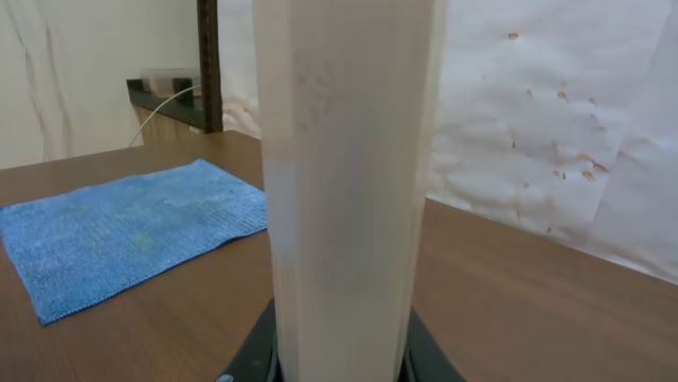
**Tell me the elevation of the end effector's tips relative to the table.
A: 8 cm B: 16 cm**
B

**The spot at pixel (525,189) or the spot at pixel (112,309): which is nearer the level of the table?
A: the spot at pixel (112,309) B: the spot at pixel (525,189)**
A

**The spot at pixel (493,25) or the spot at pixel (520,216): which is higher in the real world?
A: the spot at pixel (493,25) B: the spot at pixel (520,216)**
A

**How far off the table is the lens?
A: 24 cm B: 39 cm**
A

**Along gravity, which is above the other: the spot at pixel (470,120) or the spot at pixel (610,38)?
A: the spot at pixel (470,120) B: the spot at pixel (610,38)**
B

